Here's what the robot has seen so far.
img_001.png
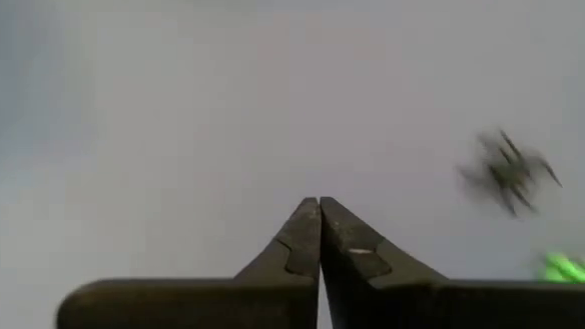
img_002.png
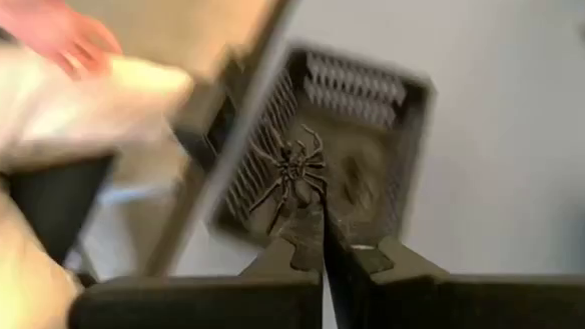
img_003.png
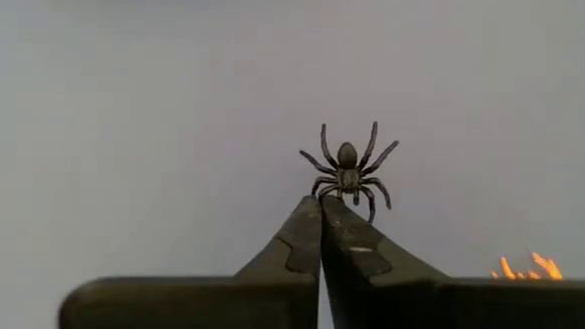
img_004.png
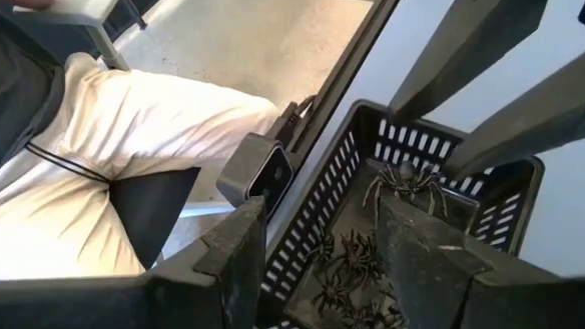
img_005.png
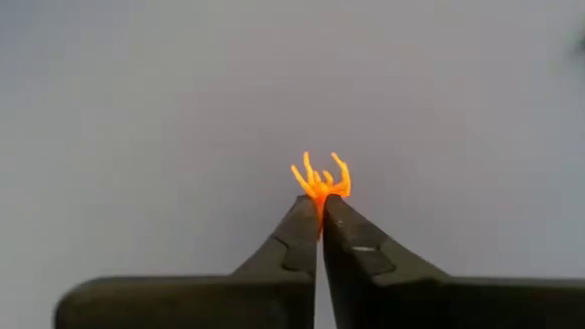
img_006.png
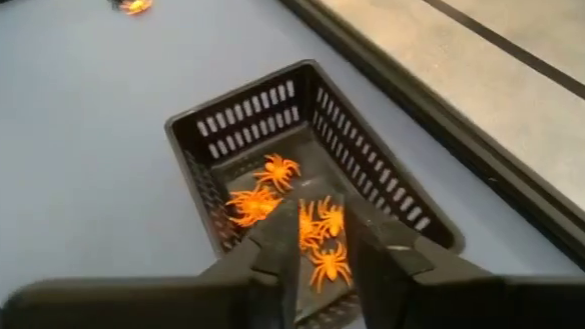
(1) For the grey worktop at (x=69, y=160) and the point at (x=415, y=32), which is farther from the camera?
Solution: the point at (x=415, y=32)
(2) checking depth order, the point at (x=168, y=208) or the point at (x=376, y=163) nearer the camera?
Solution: the point at (x=376, y=163)
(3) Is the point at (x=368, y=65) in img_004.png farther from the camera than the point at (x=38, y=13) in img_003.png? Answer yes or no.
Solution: yes
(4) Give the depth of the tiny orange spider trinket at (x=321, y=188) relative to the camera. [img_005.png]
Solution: 4.5 inches
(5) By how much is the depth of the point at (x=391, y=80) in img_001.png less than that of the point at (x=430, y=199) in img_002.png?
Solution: 4.1 inches
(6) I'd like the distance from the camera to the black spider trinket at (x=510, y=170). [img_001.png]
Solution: 5.4 inches
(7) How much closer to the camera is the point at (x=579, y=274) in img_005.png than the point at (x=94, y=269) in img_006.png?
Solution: 3.3 inches
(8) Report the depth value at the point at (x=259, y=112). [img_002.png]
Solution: 8.6 inches
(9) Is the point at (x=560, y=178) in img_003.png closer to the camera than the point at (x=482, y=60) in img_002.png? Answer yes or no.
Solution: yes
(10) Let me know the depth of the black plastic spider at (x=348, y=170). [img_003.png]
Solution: 5.1 inches
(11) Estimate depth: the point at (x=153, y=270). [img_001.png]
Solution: 6.2 inches
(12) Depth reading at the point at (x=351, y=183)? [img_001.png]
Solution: 5.8 inches
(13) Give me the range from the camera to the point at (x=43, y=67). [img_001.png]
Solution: 7.0 inches
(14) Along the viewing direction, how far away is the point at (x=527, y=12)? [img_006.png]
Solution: 38.6 inches
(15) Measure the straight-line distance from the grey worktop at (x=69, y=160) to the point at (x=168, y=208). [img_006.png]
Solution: 4.0 inches
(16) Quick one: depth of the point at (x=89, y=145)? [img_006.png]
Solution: 10.5 inches
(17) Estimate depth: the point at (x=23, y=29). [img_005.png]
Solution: 4.9 inches
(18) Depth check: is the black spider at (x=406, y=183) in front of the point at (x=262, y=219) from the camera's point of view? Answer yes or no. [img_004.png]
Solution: no
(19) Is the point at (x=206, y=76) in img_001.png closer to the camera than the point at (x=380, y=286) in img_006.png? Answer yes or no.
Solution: no
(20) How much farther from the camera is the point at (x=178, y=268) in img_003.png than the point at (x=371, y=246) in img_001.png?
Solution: 2.6 inches
